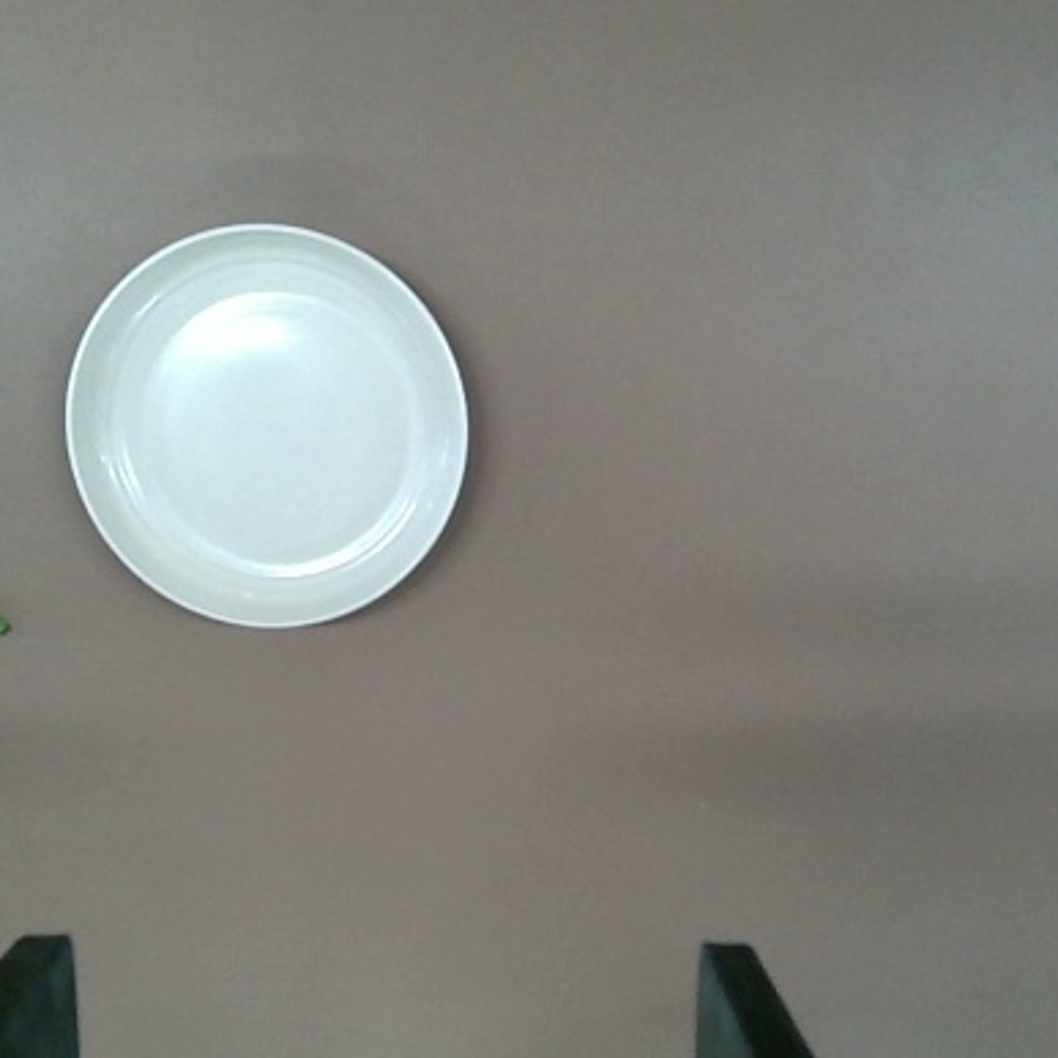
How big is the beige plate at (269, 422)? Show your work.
True size ≈ 20.1 cm
Edge pixels: (66, 426), (471, 426)
Apparent size = 471 - 66 = 405 px
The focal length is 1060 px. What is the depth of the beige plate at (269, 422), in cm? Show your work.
Depth = focal length × true size / apparent size = 1060 × 20.1 / 405 = 52.6 cm
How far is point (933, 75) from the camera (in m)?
0.509
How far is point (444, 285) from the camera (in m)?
0.532
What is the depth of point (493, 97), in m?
0.514
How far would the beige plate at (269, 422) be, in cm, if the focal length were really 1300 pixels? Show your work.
Depth = focal length × true size / apparent size = 1300 × 20.1 / 405 = 64.5 cm
